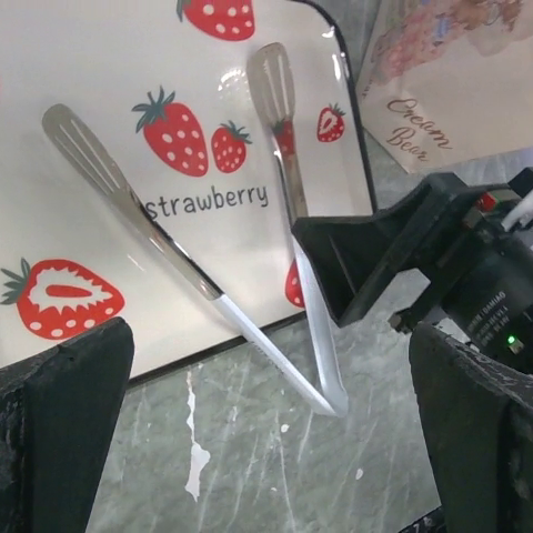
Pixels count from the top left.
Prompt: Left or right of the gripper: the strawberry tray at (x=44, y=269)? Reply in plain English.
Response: Relative to my fingers, the strawberry tray at (x=44, y=269) is on my left.

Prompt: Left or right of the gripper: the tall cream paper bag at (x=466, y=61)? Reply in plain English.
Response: Relative to my fingers, the tall cream paper bag at (x=466, y=61) is on my right.

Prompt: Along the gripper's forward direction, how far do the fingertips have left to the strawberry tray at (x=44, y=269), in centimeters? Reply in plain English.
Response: Along the tool axis, the strawberry tray at (x=44, y=269) sits beyond the tool tip by 9.0 centimeters.

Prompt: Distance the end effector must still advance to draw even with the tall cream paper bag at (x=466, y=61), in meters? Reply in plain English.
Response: The remaining forward travel before the fingers are even with the tall cream paper bag at (x=466, y=61) is 0.292 meters.

